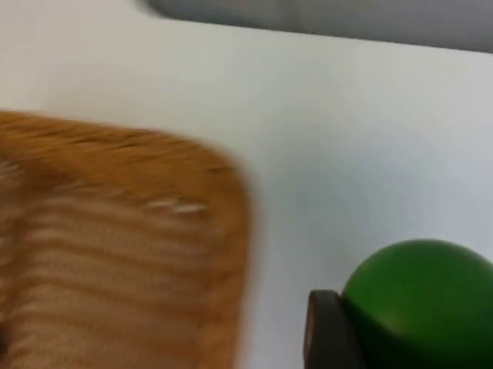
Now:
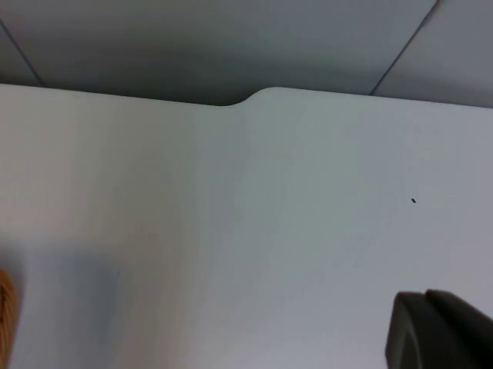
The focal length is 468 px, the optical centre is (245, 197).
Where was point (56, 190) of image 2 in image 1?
[346, 157]
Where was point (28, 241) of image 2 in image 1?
[311, 214]
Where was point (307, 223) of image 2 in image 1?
out of view
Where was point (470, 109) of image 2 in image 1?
out of view
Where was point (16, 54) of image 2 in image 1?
out of view
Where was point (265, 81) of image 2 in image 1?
out of view
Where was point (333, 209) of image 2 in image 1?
out of view
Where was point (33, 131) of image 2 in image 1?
[322, 85]
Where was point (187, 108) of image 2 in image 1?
out of view
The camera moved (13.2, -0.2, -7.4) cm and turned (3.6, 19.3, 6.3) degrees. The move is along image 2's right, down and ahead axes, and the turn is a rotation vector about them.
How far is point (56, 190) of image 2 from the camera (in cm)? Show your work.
In image 1: (346, 157)
Lens distortion: small
With the camera's turn undone = (346, 157) rotated by (-3.6, -19.3, -6.3) degrees = (183, 185)
Shift in x = 183 − 56 = 127 px
Pixels from centre = 183 − 245 = -62 px
Depth = (focal length × move right − pixels from centre × move ahead) / shift = (468 × 13.2 − (-62) × (-7.4)) / 127 = (6177.6 − 458.8) / 127 = 5718.8 / 127 = 45.0 cm
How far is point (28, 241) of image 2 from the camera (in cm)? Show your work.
In image 1: (311, 214)
Lens distortion: small
With the camera's turn undone = (311, 214) rotated by (-3.6, -19.3, -6.3) degrees = (155, 245)
Shift in x = 155 − 28 = 127 px
Pixels from centre = 155 − 245 = -90 px
Depth = (focal length × move right − pixels from centre × move ahead) / shift = (468 × 13.2 − (-90) × (-7.4)) / 127 = (6177.6 − 666) / 127 = 5511.6 / 127 = 43.4 cm
